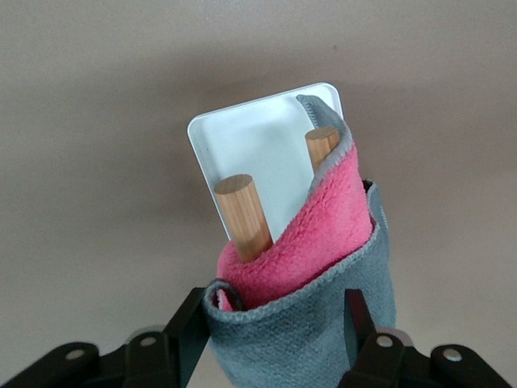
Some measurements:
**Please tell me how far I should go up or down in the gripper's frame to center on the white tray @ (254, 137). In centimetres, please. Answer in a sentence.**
Jog 7.6 cm up.

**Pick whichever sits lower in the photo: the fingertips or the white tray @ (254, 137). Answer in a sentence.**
In the photo, the fingertips appear lower than the white tray @ (254, 137).

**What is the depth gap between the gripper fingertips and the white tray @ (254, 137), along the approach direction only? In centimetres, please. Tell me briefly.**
About 9.2 cm, forward only.

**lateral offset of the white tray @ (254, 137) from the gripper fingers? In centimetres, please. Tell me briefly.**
Close to 2.1 cm left.

